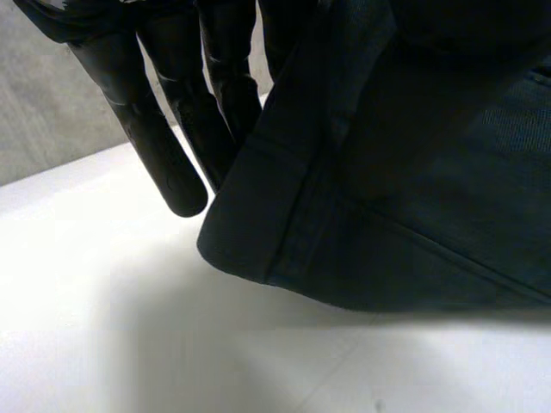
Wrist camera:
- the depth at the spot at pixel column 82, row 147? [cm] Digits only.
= 53.0
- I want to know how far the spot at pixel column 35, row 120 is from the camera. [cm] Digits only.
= 48.3
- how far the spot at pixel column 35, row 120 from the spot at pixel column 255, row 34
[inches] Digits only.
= 16.9
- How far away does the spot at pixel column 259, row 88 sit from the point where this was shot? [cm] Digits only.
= 72.5
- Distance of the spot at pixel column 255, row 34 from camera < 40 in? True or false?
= true
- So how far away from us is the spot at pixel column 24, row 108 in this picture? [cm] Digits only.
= 47.2
